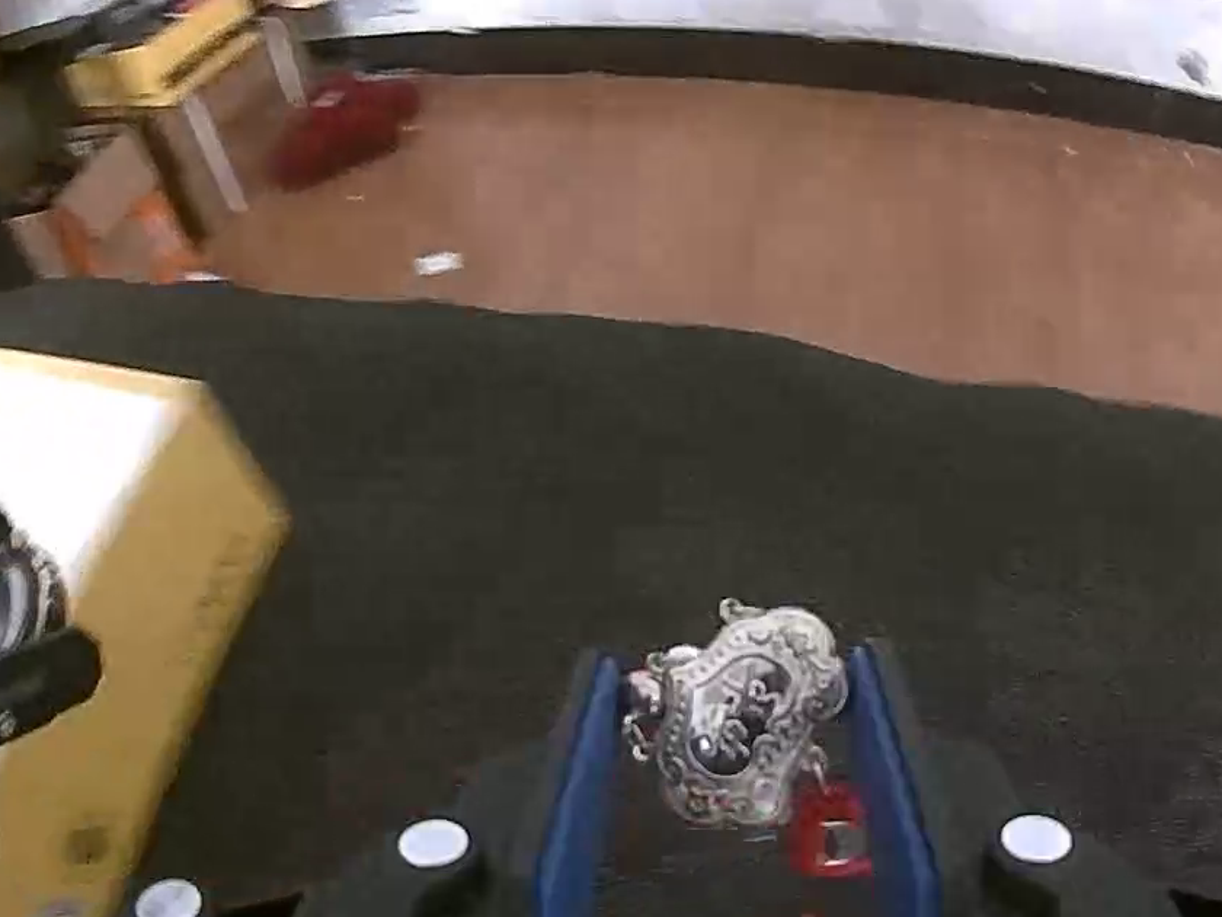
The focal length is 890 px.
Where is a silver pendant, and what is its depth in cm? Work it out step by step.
Pixel: (728, 713)
Opposite edges: (719, 826), (746, 606)
Size in the image = sqrt((746 - 719)**2 + (826 - 606)**2) = 222 px
Real size ~ 3.1 cm
Distance from the camera = focal length * real size / size in the image = 890 * 3.1 / 222 = 12.4 cm
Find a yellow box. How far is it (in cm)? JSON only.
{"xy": [121, 470], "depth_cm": 31.5}
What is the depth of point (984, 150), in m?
1.389
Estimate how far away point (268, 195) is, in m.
1.420
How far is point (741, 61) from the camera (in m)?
1.504
